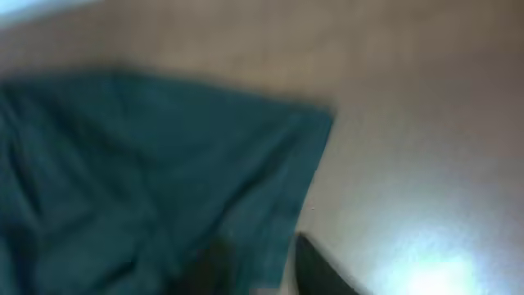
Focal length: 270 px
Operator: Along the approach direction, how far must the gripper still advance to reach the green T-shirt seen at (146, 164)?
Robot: around 177 millimetres
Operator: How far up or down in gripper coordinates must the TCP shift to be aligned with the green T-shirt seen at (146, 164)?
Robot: 64 millimetres down
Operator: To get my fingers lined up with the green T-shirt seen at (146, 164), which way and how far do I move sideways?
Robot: 122 millimetres to the left
